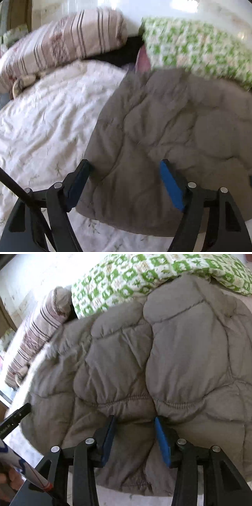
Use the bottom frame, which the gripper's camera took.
| closer: the spot at [53, 362] or the spot at [188, 309] | The spot at [188, 309] |
| range to the spot at [138, 287] | 26cm |
| d(the spot at [97, 306], the spot at [146, 349]) | 31cm |
| depth to the spot at [160, 316] | 13cm |
| which nearer the spot at [35, 362] or the spot at [146, 349] | The spot at [146, 349] |
| line length the spot at [138, 287] to the spot at [53, 362] | 29cm |
| the spot at [97, 306] depth value | 33cm |
| the spot at [188, 309] to the spot at [35, 362] dist | 70cm |
